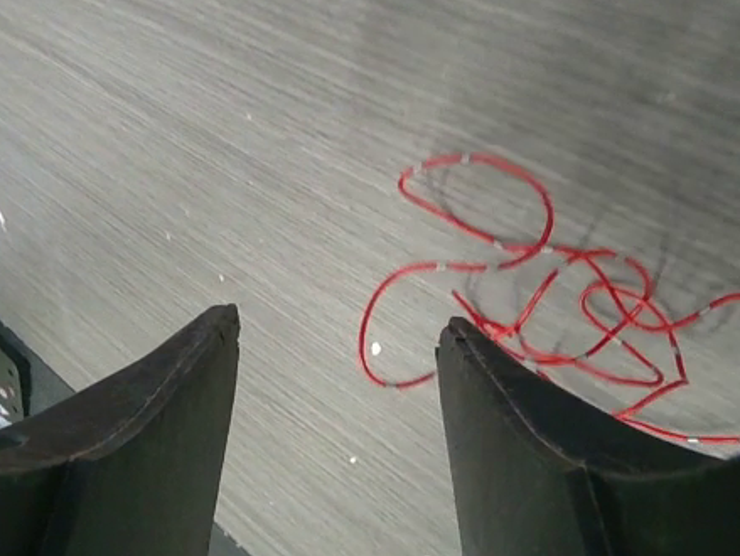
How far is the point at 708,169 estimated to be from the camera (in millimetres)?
154

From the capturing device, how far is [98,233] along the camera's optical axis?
32.9 cm

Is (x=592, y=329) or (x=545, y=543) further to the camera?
(x=592, y=329)

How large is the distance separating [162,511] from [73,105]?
0.26 m

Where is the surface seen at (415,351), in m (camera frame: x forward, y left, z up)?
(0.233, -0.016, -0.025)

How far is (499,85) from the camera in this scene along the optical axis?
17.4cm

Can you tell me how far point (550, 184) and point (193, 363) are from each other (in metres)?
0.11

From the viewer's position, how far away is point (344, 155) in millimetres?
215

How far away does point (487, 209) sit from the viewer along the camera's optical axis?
0.631 feet

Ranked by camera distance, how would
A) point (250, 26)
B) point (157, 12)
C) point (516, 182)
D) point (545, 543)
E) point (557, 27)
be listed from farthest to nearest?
1. point (157, 12)
2. point (250, 26)
3. point (516, 182)
4. point (557, 27)
5. point (545, 543)

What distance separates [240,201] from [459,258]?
0.313ft

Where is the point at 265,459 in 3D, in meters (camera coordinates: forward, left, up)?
(0.320, 0.050, -0.087)

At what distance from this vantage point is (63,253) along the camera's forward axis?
0.36 meters

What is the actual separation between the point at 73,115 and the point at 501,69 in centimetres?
21.6

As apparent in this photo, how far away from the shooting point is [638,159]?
162 mm

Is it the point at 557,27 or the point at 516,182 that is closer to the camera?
the point at 557,27

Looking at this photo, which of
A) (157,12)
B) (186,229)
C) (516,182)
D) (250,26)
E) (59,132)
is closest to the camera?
(516,182)

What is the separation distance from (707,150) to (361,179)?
10.2cm

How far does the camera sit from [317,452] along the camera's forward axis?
292 millimetres

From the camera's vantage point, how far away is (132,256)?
0.32 m

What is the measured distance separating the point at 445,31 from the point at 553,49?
0.100ft

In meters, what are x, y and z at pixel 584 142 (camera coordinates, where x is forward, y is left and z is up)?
(0.168, -0.054, 0.035)

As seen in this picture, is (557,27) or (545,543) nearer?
(545,543)
